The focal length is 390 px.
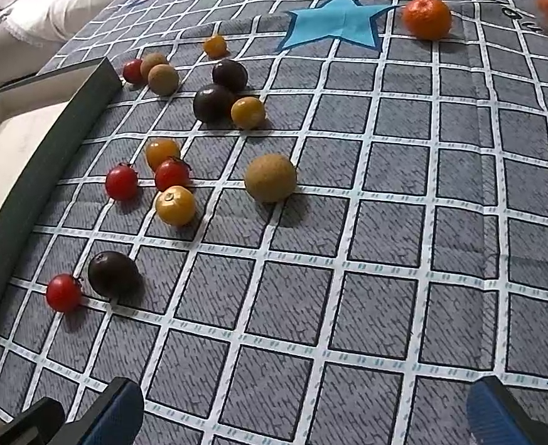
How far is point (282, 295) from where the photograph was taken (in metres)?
0.179

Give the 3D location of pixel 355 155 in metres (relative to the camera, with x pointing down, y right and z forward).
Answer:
(-0.039, 0.046, 0.216)

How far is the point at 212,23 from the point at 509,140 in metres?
0.285

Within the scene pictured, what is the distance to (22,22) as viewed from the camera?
1295 millimetres

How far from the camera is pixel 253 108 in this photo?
9.35 inches

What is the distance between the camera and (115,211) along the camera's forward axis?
23.8 centimetres

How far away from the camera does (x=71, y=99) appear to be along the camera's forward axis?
276 millimetres

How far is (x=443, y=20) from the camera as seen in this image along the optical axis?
0.250 m

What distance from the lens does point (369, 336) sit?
0.158m

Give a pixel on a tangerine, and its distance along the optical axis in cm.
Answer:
(428, 17), 25.2 cm

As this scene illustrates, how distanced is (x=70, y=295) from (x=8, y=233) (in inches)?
3.60

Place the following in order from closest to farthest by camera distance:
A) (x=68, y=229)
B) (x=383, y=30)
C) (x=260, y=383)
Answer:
(x=260, y=383)
(x=68, y=229)
(x=383, y=30)

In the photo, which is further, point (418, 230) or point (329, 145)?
point (329, 145)

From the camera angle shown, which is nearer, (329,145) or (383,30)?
(329,145)

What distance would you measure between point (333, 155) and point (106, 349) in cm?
16.5

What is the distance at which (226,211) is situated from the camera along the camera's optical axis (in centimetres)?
21.5

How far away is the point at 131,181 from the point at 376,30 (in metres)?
0.228

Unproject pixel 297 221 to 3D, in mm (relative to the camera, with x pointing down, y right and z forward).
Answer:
(-1, 12, 201)
